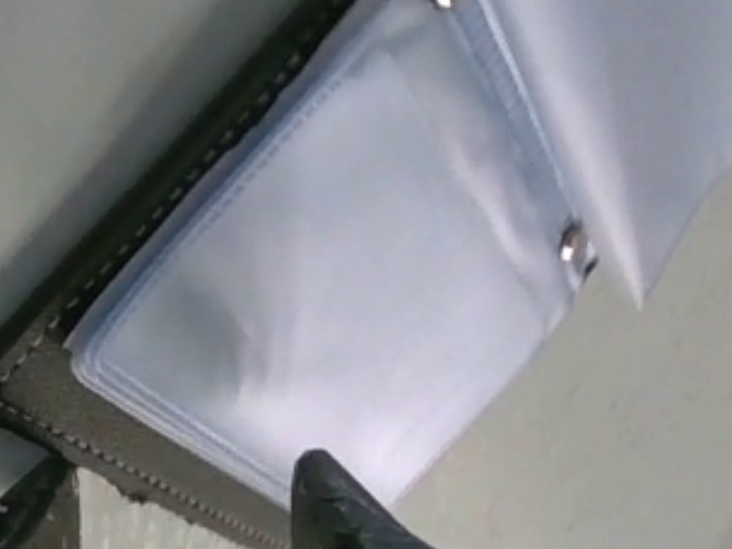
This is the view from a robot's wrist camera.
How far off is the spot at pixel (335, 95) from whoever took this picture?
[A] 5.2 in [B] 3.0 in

A

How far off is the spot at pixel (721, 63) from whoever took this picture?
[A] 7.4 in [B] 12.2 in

A

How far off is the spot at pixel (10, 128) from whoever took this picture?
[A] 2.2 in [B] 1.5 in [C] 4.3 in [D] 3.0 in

C

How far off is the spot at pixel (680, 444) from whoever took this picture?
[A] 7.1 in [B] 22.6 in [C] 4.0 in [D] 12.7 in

D

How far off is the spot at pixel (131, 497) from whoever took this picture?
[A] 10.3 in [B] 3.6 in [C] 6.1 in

C

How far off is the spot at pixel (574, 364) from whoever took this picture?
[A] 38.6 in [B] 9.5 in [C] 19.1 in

B

